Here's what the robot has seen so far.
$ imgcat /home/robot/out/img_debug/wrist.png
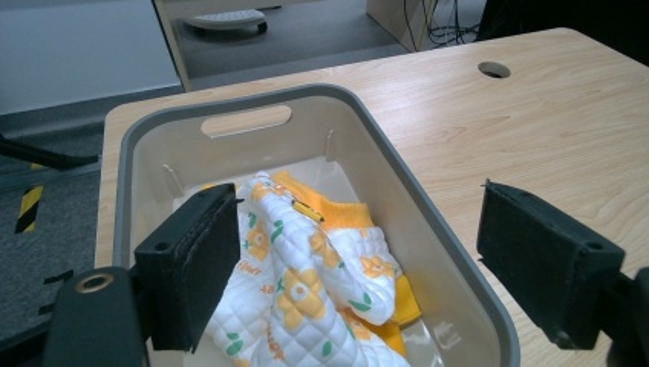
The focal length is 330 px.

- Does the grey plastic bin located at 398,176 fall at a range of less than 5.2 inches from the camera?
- no
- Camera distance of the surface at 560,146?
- 15.6 inches, roughly.
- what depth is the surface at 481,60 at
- 20.7 inches or so.
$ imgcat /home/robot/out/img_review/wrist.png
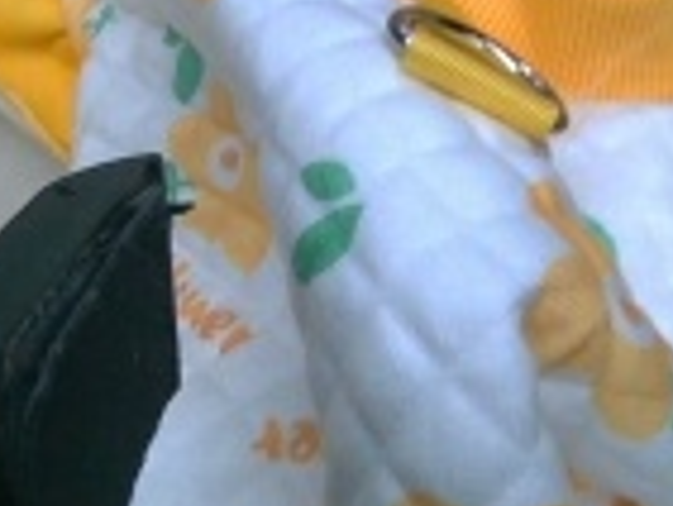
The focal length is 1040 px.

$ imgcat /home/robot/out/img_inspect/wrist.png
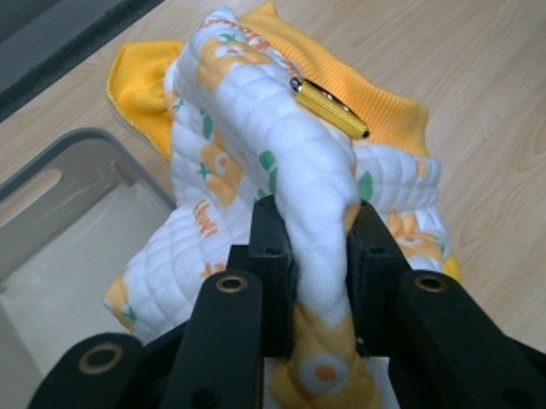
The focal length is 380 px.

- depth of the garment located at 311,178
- I'd say 3.5 inches.
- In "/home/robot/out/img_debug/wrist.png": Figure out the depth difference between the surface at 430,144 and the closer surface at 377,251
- Depth difference is 5.1 inches.
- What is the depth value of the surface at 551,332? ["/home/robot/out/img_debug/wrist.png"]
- About 2.8 inches from the camera.
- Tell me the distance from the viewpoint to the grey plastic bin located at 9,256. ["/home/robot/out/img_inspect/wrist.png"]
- 13.6 inches.
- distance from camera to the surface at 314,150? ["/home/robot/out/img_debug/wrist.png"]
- I'd estimate 14.0 inches.
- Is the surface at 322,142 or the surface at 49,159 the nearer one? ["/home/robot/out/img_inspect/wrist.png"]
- Going with the surface at 322,142.
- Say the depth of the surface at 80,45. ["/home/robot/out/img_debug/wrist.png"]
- 45.2 inches from the camera.
